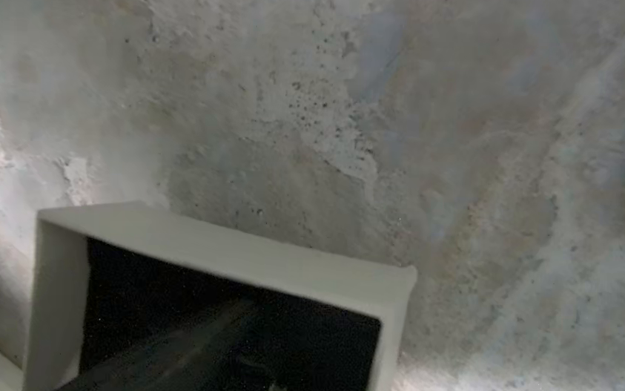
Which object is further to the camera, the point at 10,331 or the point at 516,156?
the point at 10,331

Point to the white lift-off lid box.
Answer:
(206, 245)

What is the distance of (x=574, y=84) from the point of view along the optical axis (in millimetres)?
115

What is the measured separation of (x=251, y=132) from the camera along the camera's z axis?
12.8 cm

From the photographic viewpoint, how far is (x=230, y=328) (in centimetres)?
8.6

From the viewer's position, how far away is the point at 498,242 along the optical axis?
0.400 feet

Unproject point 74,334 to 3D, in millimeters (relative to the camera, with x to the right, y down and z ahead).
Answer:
(-52, 28, 104)

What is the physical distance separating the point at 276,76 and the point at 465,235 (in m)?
0.06

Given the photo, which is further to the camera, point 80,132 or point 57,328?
point 80,132

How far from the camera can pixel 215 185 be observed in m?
0.13

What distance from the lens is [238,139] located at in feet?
0.42

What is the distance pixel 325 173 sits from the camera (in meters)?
0.13

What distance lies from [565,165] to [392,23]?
0.05 metres

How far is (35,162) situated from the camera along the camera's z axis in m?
0.14

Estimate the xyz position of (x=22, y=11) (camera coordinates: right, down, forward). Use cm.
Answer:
(-8.4, -5.0, 13.4)

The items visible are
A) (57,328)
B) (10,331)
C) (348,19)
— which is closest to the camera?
(57,328)

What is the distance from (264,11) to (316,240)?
2.18 inches

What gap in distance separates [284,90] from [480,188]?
51 millimetres

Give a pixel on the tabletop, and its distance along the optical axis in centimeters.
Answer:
(299, 43), 12.3 centimeters
